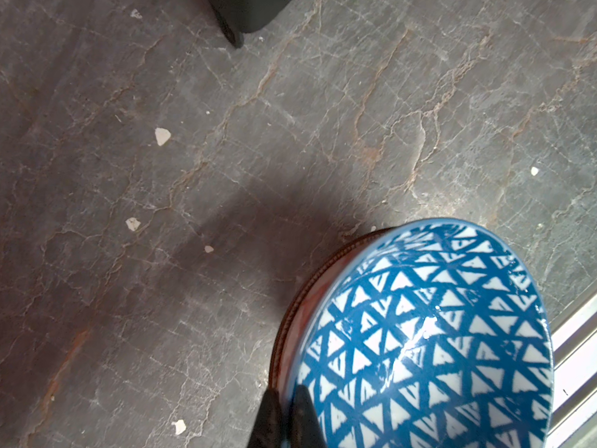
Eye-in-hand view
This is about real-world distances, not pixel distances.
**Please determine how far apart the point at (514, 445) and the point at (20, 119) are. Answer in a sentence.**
The distance from the point at (514, 445) to the point at (20, 119) is 11.2 in.

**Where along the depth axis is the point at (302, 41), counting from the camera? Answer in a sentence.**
From the viewpoint of this photo, the point at (302, 41) is 6.7 in away.

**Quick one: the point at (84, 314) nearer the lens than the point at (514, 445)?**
No.

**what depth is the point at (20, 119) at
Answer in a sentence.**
From the lens, the point at (20, 119) is about 6.2 in away.

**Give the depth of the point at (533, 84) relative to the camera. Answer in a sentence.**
In this image, the depth of the point at (533, 84) is roughly 7.3 in.

